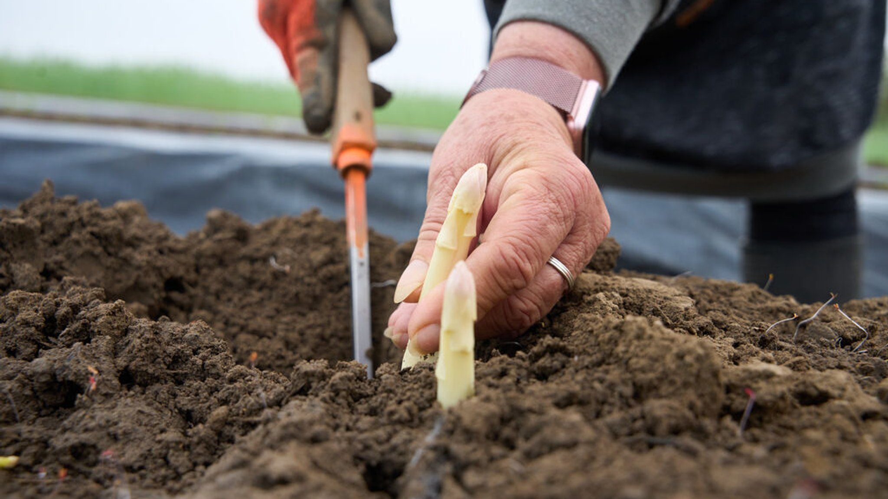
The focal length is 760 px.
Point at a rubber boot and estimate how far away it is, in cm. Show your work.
Position in the image: (807, 267)
Edges: (742, 265), (861, 270)
Size in the image = √((861 − 742)² + (270 − 265)²) = 119 px
Physical size ≈ 11.3 cm
Distance from the camera = focal length × physical size ÷ size in the image = 760 × 11.3 ÷ 119 = 72.2 cm
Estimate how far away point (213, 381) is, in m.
0.360
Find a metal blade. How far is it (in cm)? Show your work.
Position in the image: (360, 265)
Edges: (354, 167), (368, 376)
Size in the image = √((368 − 354)² + (376 − 167)²) = 209 px
Physical size ≈ 14.1 cm
Distance from the camera = focal length × physical size ÷ size in the image = 760 × 14.1 ÷ 209 = 51.3 cm
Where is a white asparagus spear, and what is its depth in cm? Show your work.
Position in the image: (452, 239)
Edges: (404, 368), (480, 162)
Size in the image = √((480 − 404)² + (368 − 162)²) = 220 px
Physical size ≈ 9.8 cm
Distance from the camera = focal length × physical size ÷ size in the image = 760 × 9.8 ÷ 220 = 33.9 cm
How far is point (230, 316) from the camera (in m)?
0.510
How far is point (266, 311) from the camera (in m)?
0.518
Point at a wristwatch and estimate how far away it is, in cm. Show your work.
Position in the image: (548, 90)
Edges: (489, 66), (590, 114)
Size in the image = √((590 − 489)² + (114 − 66)²) = 112 px
Physical size ≈ 6.7 cm
Distance from the camera = focal length × physical size ÷ size in the image = 760 × 6.7 ÷ 112 = 45.5 cm
